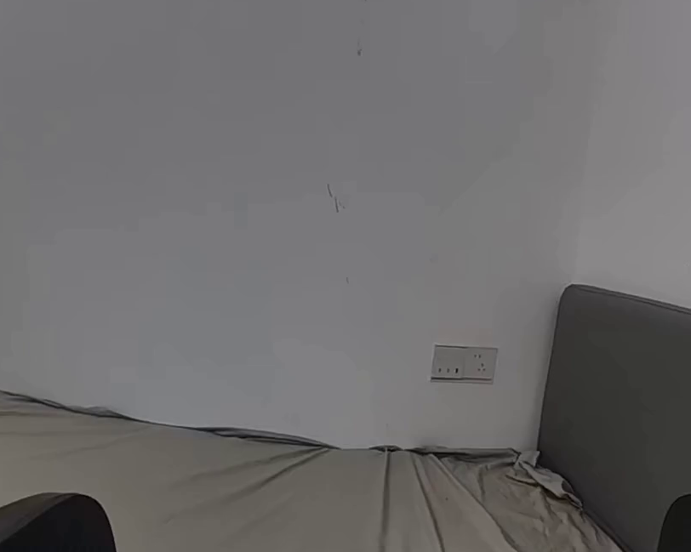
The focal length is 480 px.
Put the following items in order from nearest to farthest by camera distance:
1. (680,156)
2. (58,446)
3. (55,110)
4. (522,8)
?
(680,156) < (58,446) < (55,110) < (522,8)

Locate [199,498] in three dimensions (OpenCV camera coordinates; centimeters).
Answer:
(-30.7, 45.7, 90.9)

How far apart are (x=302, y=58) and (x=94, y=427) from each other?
1.095 metres

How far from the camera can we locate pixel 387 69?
119.3 centimetres

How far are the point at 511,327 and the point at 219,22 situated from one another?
1153 mm

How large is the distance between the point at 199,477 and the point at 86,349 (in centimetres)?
47.8

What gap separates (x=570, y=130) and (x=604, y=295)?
605mm

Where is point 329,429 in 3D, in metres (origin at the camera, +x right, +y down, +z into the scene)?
(-0.047, 0.418, 1.284)

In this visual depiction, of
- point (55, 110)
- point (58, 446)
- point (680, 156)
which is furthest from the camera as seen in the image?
point (55, 110)

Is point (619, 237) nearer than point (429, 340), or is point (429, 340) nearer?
point (619, 237)

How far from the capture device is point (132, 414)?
1213 mm

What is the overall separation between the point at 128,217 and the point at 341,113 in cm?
60.2

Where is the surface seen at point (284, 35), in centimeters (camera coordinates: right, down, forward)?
(-16.5, -62.0, 115.1)

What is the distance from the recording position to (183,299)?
1.197 m

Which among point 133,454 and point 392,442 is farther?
point 392,442

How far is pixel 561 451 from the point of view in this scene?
96.6 cm

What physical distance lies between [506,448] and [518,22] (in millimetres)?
1260

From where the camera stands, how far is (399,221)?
1242mm

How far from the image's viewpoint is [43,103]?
1.088 m

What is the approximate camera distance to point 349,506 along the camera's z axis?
956mm

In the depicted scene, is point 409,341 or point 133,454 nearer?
point 133,454

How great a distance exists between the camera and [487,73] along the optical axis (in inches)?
48.14

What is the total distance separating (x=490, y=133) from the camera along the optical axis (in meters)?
1.245
